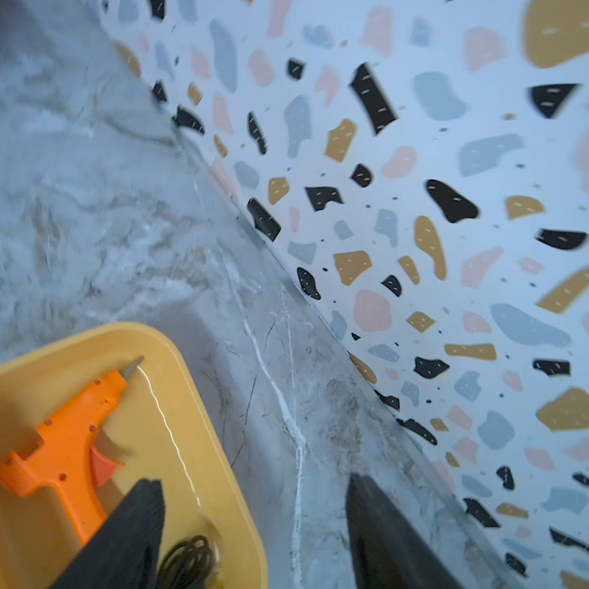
the gun seen at (64, 465) L-R distance from jaws: 142 millimetres to the left
fingers to the gun seen at (64, 465) forward along the gripper's axis: 113 millimetres
